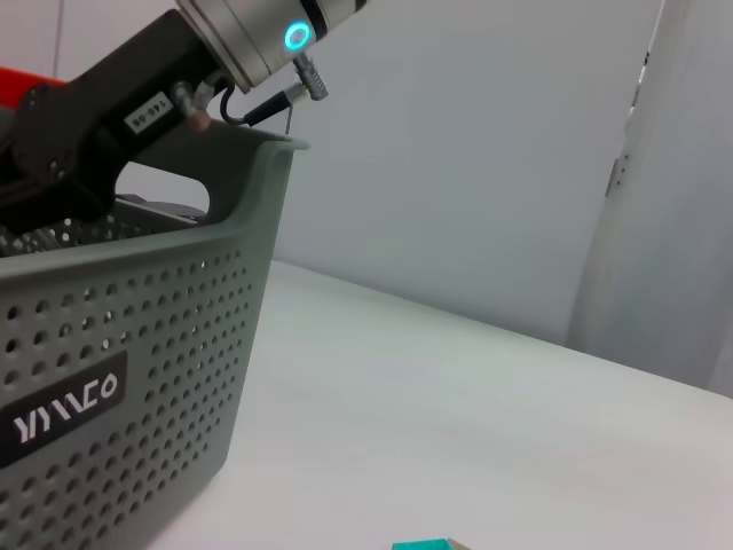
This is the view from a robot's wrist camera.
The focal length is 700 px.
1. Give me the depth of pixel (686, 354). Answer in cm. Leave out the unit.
91.5
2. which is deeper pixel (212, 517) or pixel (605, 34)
pixel (605, 34)
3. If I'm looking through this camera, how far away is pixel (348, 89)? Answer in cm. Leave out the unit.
84.8
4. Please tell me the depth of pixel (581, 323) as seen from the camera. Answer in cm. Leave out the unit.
82.5
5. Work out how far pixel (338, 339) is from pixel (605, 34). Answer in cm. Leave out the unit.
44.0
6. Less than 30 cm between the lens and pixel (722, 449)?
No
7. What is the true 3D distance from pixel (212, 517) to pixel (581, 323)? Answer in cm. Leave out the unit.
57.9
